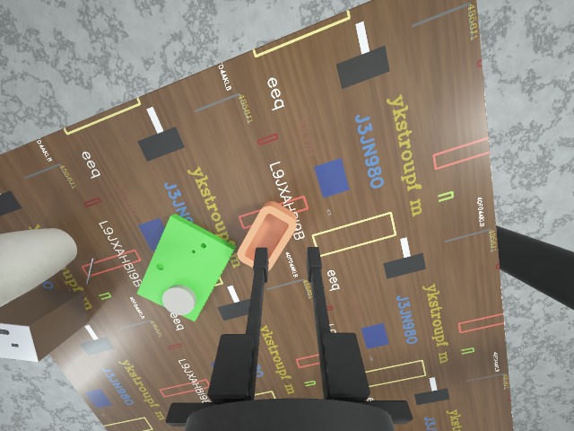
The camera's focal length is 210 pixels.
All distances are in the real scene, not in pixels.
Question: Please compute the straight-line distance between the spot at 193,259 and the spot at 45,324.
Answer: approximately 195 mm

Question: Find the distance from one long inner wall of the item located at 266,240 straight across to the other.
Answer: approximately 28 mm

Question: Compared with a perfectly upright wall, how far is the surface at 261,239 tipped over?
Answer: approximately 90 deg

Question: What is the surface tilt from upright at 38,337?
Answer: approximately 0 deg

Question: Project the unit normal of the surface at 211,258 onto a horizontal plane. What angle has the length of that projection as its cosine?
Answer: approximately 90 deg

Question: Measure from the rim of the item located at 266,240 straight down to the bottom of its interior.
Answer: approximately 18 mm

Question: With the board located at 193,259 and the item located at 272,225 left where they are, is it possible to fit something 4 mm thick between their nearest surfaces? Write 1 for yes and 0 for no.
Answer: 1

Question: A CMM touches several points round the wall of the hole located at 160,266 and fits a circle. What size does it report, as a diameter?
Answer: approximately 10 mm

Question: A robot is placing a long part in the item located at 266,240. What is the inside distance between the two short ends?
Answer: approximately 62 mm

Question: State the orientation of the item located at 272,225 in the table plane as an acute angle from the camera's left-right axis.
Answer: approximately 60 deg

